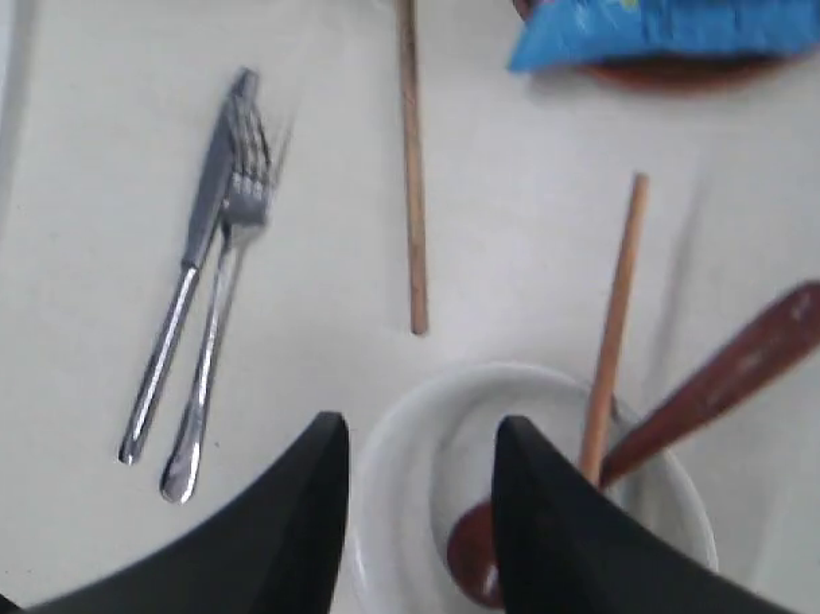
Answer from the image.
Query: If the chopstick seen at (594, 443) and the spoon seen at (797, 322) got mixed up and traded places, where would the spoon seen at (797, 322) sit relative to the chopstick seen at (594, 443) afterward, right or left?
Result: left
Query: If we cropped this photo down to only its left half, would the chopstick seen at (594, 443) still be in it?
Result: no
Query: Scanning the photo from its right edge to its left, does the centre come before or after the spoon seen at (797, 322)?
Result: after
